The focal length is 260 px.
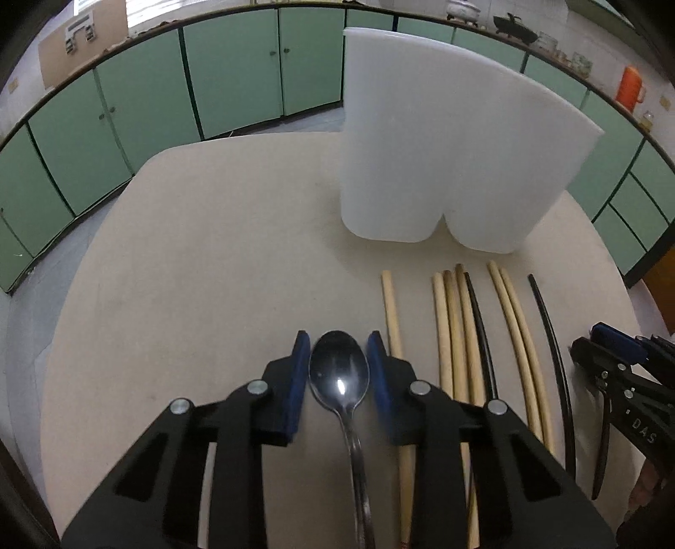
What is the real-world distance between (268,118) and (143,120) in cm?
70.9

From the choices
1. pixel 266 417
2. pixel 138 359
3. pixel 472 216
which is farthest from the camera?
pixel 472 216

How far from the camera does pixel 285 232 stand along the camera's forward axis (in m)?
0.165

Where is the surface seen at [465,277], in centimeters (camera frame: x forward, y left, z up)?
(15.0, -8.0, 0.0)

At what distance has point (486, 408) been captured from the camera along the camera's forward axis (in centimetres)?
6.5

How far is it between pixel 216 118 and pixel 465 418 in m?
1.495

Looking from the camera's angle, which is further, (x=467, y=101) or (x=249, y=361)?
(x=249, y=361)

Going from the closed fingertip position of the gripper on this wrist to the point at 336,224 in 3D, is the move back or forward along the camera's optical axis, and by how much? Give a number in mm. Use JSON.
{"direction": "forward", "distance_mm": 39}

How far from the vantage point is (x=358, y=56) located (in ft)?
0.232

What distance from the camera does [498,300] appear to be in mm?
143

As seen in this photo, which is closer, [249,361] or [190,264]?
[249,361]

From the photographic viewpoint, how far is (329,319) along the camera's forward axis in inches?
5.25

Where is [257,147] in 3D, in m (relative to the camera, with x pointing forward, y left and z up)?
(0.225, 0.081, 0.128)

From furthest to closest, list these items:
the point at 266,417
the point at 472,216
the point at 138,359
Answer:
1. the point at 472,216
2. the point at 138,359
3. the point at 266,417

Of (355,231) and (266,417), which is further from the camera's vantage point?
(355,231)

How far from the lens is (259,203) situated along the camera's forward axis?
180mm

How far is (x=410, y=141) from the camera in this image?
0.316 ft

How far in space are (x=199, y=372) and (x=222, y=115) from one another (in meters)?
1.419

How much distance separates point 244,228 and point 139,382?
0.396 ft

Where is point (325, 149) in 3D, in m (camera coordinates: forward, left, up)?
(0.225, 0.013, 0.121)

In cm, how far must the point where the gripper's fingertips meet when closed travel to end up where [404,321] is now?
3.7

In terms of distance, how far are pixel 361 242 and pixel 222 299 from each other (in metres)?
0.091

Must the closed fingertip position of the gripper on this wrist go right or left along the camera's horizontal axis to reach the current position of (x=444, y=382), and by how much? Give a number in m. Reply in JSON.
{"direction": "right", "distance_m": 0.052}

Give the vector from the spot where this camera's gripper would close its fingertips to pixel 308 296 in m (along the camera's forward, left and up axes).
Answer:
(0.009, 0.017, 0.025)

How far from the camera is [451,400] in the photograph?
0.070 meters

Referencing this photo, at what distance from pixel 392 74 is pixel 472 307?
12.9cm

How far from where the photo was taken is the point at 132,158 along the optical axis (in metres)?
0.889
